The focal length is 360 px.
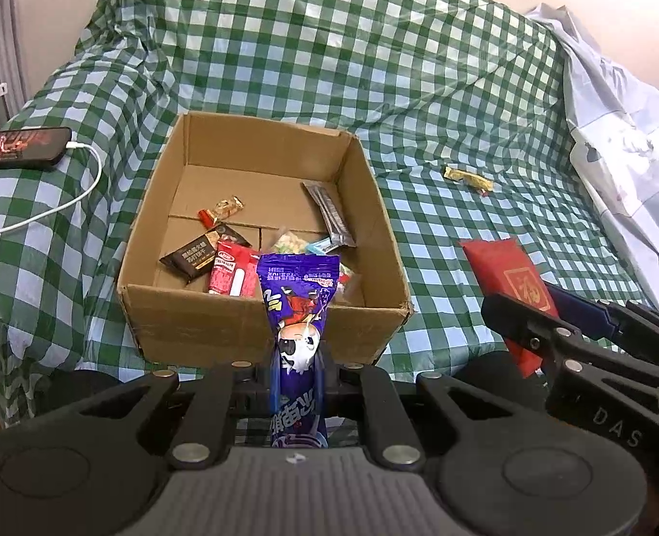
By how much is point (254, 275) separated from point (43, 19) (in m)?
1.006

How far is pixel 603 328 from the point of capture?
6.74 inches

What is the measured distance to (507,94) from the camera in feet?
2.735

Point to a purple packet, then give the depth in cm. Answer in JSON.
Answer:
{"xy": [299, 297], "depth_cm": 15.3}

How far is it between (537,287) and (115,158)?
1.866 ft

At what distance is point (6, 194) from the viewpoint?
0.258 m

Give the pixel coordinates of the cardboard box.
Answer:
(261, 325)

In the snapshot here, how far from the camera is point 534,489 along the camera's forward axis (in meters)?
0.045

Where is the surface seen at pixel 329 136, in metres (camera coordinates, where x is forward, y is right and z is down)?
(0.547, 0.002, -0.210)

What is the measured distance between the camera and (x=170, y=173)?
0.457 m

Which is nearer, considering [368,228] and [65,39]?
[368,228]

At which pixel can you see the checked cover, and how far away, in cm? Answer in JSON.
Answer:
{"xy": [453, 85], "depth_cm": 76.4}

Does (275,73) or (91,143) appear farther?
(275,73)

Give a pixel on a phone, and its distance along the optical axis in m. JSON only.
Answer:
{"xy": [16, 150], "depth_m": 0.284}

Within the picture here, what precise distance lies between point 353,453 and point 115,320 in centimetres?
41.1

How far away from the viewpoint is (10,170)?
275 mm

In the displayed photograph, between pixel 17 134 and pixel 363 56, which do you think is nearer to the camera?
pixel 17 134

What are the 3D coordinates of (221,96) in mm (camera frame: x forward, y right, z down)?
(695, -231, -377)

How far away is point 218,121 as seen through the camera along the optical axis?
504 millimetres

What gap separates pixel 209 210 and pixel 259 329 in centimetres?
22.5

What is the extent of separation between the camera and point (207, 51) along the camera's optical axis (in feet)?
2.071
